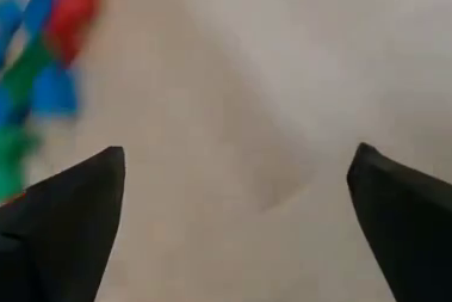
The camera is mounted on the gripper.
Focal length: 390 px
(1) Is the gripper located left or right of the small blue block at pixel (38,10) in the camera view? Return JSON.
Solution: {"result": "right"}
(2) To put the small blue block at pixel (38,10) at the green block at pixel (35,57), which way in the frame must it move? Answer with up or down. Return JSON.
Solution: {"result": "down"}
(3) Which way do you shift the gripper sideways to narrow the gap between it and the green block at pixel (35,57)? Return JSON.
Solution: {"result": "left"}
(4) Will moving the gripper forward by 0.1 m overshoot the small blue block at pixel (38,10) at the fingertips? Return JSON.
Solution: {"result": false}
